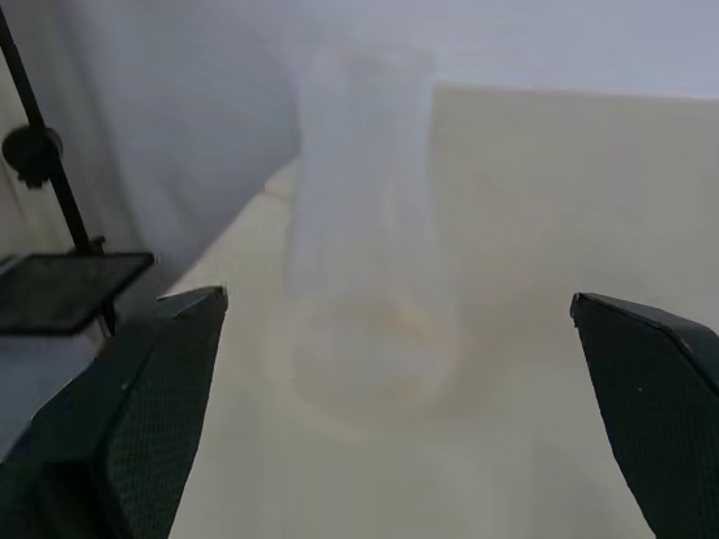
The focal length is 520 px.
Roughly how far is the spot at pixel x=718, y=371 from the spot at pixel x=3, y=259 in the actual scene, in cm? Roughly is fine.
roughly 101 cm
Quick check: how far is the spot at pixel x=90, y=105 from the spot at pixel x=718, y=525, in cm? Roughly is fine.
roughly 102 cm
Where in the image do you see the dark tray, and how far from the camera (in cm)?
x=46, y=290, 78 cm
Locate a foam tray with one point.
not in the image
